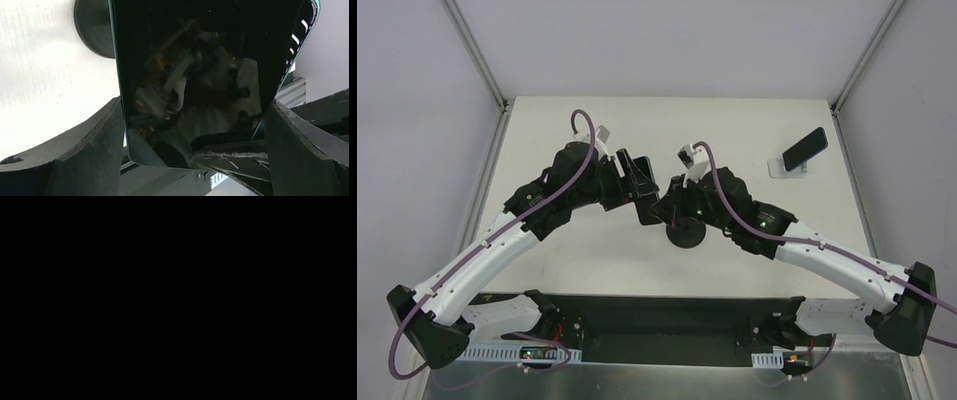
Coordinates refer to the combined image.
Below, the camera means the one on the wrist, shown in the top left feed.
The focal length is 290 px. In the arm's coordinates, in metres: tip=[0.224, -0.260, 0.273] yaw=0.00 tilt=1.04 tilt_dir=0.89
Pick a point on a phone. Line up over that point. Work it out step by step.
Phone: pixel (207, 58)
Going straight down, the gripper lands at: (198, 103)
Offset right in the picture ≈ -0.022 m, ignoring height (the point only appears right of the landing spot because of the viewpoint)
Offset up in the picture ≈ 0.027 m
Picture right, in the arm's axes = (cos(yaw), sin(yaw)) = (cos(0.00), sin(0.00)) = (1.000, 0.000)
Picture up, in the arm's axes = (-sin(yaw), cos(yaw)) = (0.000, 1.000)
Move = offset right * picture right + offset up * picture up = -0.022 * (1.000, 0.000) + 0.027 * (0.000, 1.000) = (-0.022, 0.027) m
Target = tip + move = (0.224, -0.260) + (-0.022, 0.027) = (0.202, -0.233) m
Length of the move = sqrt((-0.022)^2 + 0.027^2) = 0.035 m
Lined up before the move (within 0.02 m)? 0.035 >= 0.02, so no
